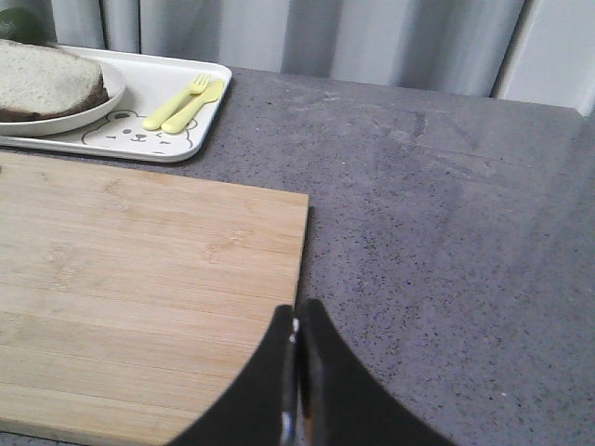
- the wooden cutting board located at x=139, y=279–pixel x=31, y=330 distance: 0.071 metres
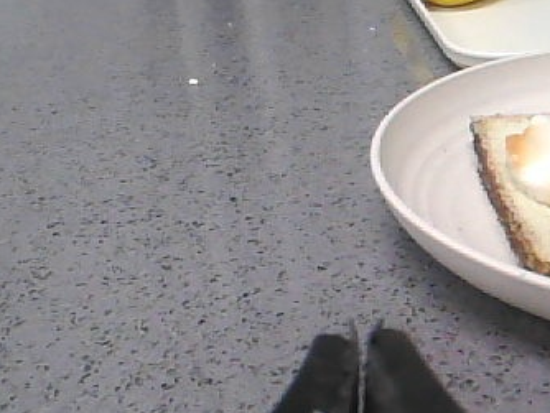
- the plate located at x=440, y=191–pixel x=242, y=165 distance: 0.092 metres
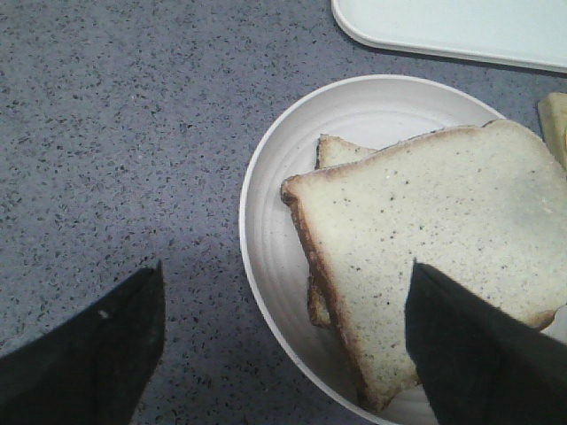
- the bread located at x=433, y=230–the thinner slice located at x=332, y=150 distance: 0.073 metres
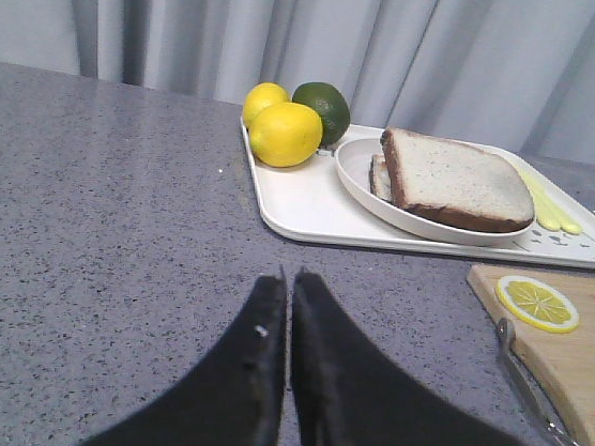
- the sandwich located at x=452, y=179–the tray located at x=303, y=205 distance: 0.138 metres
